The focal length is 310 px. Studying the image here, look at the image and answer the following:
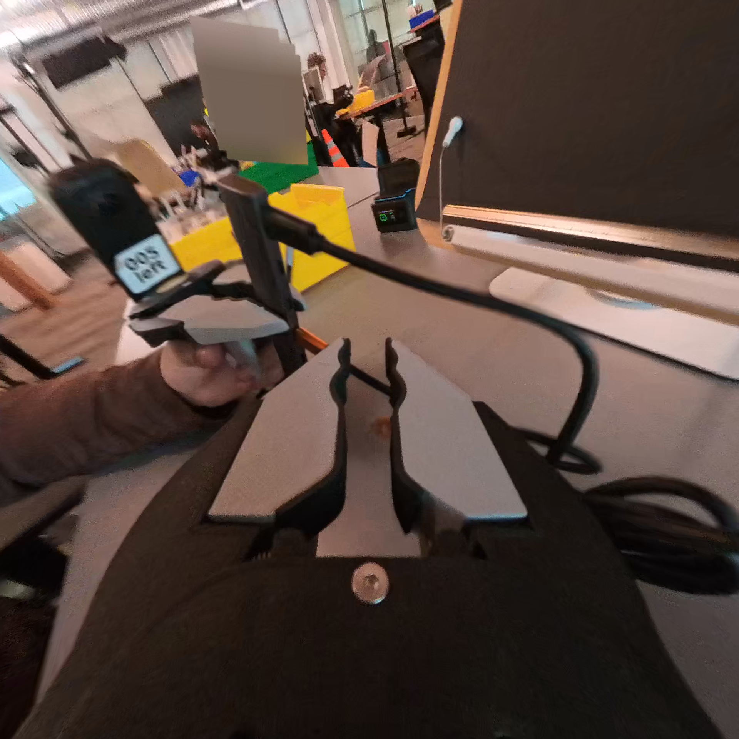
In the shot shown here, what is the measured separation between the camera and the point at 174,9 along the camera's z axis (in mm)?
4481

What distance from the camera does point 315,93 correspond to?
329.1 cm

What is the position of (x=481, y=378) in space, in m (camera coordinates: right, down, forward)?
(0.094, 0.008, 0.261)

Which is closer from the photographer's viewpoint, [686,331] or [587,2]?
[587,2]

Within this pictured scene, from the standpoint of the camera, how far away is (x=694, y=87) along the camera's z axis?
0.15m

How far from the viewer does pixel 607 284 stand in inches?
6.97

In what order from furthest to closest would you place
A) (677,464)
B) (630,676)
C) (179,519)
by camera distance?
1. (677,464)
2. (179,519)
3. (630,676)

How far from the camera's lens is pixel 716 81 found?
0.468ft

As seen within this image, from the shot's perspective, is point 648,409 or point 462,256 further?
point 462,256

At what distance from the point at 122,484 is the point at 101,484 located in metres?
0.03

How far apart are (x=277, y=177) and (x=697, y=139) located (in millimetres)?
1247

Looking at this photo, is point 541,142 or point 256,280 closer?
point 256,280

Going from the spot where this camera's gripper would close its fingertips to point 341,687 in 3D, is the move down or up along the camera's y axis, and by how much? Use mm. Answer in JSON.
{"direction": "down", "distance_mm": 55}

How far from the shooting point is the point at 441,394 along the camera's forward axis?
0.321 ft

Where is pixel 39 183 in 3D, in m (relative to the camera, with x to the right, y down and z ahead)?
(-4.740, -2.667, 4.453)

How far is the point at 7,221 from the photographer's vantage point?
4.37 m

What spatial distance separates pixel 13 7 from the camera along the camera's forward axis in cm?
351.5

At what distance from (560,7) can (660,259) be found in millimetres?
167

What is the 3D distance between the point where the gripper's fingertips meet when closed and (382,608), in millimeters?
117

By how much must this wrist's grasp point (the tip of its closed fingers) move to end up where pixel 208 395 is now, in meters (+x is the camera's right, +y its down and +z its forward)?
(-0.135, 0.037, 0.107)

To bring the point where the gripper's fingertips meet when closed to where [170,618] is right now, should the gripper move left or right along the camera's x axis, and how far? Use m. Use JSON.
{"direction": "left", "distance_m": 0.029}

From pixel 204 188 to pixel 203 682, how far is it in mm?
1718

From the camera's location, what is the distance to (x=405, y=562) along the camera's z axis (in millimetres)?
52

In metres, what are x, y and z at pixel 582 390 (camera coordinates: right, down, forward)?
(0.103, 0.010, 0.150)

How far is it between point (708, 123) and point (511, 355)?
16.5cm

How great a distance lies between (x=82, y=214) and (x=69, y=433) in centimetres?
21.1

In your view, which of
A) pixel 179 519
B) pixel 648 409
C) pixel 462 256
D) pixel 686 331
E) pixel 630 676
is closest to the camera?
pixel 630 676
